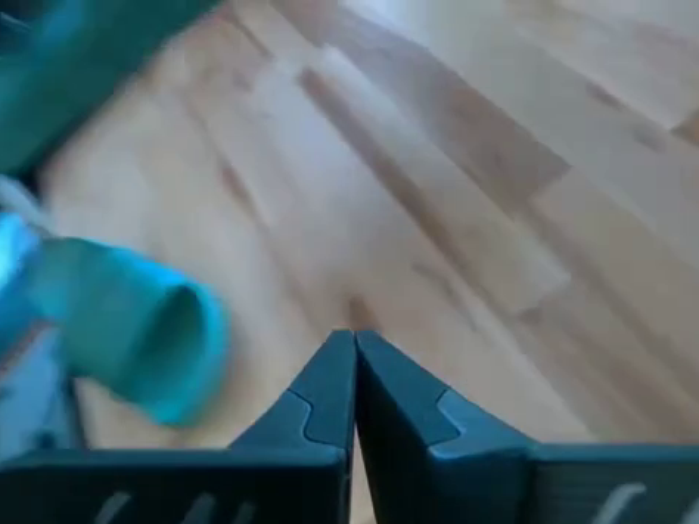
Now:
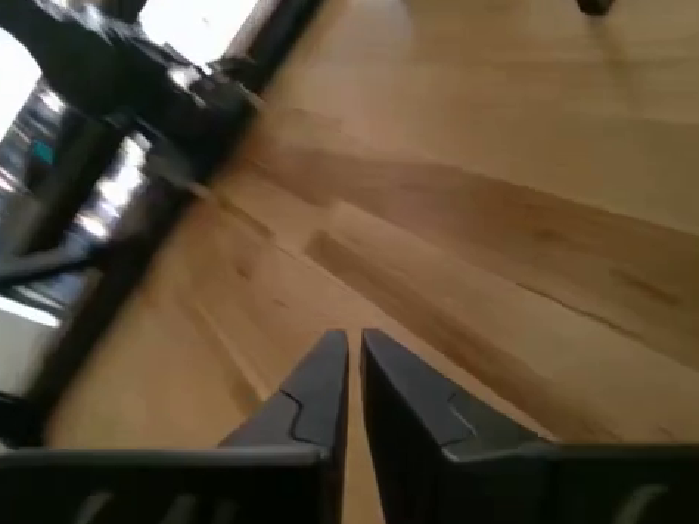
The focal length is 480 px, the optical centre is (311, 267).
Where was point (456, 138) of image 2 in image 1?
[432, 20]
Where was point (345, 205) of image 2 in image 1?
[336, 49]
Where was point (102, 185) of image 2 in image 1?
out of view
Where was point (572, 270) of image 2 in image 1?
[465, 138]
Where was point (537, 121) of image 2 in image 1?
[487, 28]
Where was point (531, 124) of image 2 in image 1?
[483, 29]
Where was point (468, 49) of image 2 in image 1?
out of view
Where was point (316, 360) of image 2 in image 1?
on the gripper
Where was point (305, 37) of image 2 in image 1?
out of view
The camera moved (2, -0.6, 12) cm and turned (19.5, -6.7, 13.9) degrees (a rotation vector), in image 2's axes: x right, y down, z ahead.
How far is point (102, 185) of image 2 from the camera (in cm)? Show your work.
In image 1: out of view, so can't triangulate
Depth ≈ 74.5 cm
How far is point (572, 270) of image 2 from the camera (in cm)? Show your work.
In image 1: (465, 138)
Lens distortion: small
Without the rotation = (465, 138) rotated by (-19.5, 6.7, -13.9) degrees = (505, 261)
Disparity in x = 505 - 572 = -67 px
Pixels from centre = 505 - 311 = 194 px
Depth = (focal length × move right - pixels from centre × move ahead) / disparity = (480 × 2 - 194 × 12) / (-67) = (960 - 2328) / (-67) = -1368 / (-67) = 20.4 cm
